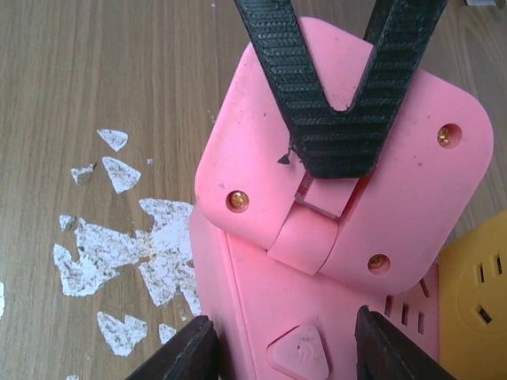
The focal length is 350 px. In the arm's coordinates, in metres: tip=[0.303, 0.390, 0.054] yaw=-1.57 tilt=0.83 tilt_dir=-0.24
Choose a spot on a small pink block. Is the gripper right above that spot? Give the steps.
Small pink block: pixel (297, 354)
Going straight down, the gripper lands at: (287, 333)
Error right in the image: about 0.001 m
Error up in the image: about -0.005 m
Image right, in the arm's axes = (cos(yaw), sin(yaw)) = (cos(-1.57), sin(-1.57)) = (0.001, -1.000)
Image up, in the arm's axes = (-sin(yaw), cos(yaw)) = (1.000, 0.001)
Move = error right * image right + error up * image up = 0.001 * (0.001, -1.000) + (-0.005) * (1.000, 0.001) = (-0.005, -0.001) m
Target = tip + move = (0.303, 0.390) + (-0.005, -0.001) = (0.298, 0.389) m
Distance to move = sqrt((-0.005)^2 + (-0.001)^2) = 0.005 m
Lined up (within 0.02 m)? 0.005 < 0.02, so yes
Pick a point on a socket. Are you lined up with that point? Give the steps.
Socket: pixel (503, 288)
Going straight down, the gripper lands at: (287, 333)
Error right in the image: about 0.052 m
Error up in the image: about 0.010 m
Image right, in the arm's axes = (cos(yaw), sin(yaw)) = (cos(-1.57), sin(-1.57)) = (0.001, -1.000)
Image up, in the arm's axes = (-sin(yaw), cos(yaw)) = (1.000, 0.001)
Move = error right * image right + error up * image up = 0.052 * (0.001, -1.000) + 0.010 * (1.000, 0.001) = (0.010, -0.052) m
Target = tip + move = (0.303, 0.390) + (0.010, -0.052) = (0.313, 0.338) m
Distance to move = sqrt(0.010^2 + (-0.052)^2) = 0.053 m
Lined up (within 0.02 m)? 0.053 >= 0.02, so no
